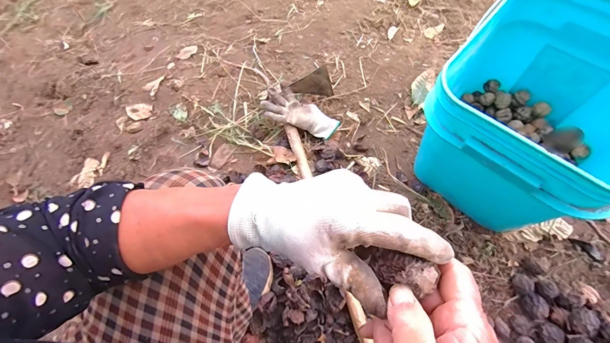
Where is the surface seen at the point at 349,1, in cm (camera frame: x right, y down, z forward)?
(17.2, -66.3, 113.7)

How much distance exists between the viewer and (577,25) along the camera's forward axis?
523 mm

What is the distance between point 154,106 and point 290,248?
0.86 metres

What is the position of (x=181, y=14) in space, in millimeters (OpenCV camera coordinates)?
(-486, -618, 1144)

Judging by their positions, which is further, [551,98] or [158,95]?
[158,95]

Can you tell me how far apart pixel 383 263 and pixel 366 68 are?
2.682 ft

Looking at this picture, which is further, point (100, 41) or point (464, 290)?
point (100, 41)

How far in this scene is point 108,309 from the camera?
31.3cm

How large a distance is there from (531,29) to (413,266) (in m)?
0.62

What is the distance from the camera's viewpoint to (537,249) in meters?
0.66

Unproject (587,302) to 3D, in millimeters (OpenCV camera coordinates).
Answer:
(576, 267, 594)

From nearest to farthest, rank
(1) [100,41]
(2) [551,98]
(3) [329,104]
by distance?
(2) [551,98]
(3) [329,104]
(1) [100,41]

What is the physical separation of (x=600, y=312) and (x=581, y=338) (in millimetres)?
81

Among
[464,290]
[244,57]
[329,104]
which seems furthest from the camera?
[244,57]

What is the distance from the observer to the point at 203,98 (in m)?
0.89

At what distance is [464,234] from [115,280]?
68.6 centimetres

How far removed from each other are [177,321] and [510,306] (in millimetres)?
662

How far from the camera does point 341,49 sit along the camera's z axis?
0.99m

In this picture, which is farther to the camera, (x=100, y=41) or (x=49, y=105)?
(x=100, y=41)

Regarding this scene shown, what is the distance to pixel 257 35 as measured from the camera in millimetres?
1065

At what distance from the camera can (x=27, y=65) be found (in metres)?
1.05

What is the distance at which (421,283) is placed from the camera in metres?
0.20

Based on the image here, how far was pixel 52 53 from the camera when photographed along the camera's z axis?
1.08 meters
